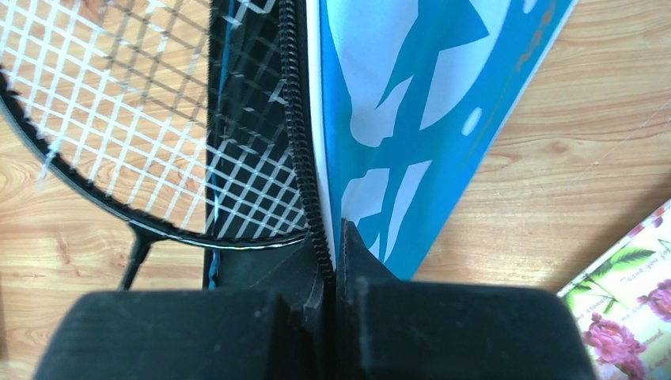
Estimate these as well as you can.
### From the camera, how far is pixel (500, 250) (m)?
0.256 m

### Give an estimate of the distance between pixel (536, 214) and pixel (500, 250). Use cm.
3.7 cm

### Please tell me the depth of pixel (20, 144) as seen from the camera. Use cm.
40.3 cm

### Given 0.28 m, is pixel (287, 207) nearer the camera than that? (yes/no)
Yes

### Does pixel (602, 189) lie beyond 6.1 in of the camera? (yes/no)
Yes

